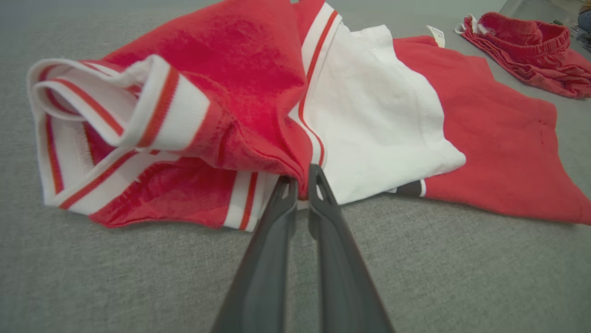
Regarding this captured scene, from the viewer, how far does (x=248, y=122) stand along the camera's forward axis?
0.104 meters

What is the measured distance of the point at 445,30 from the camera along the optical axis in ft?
1.109

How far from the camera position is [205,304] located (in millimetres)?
100

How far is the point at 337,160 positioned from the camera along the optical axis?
0.455ft

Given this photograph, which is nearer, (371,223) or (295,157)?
(295,157)

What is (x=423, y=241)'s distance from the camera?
130mm

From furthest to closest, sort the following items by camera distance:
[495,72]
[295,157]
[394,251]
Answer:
[495,72] → [394,251] → [295,157]

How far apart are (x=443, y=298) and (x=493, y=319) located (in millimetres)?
32

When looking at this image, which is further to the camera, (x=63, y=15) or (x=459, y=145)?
(x=63, y=15)

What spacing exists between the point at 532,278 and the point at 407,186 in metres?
0.096

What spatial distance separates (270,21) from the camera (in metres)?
0.110

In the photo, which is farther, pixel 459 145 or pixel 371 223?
pixel 459 145

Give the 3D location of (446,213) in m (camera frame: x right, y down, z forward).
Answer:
(0.096, 0.030, 0.142)

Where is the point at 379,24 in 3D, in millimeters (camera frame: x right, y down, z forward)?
(118, -200, 308)

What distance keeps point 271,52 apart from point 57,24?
26.4 cm

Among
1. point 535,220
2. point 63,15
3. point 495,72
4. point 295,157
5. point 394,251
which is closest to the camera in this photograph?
point 295,157

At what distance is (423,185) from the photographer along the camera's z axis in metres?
0.140

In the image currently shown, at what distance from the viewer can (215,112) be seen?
0.273ft

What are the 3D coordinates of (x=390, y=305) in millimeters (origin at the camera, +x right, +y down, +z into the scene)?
(47, 68, 112)

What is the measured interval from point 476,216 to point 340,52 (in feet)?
0.457

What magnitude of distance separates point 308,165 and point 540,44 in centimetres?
36.8

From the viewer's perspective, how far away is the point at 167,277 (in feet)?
0.337

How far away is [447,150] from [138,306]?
7.64 inches
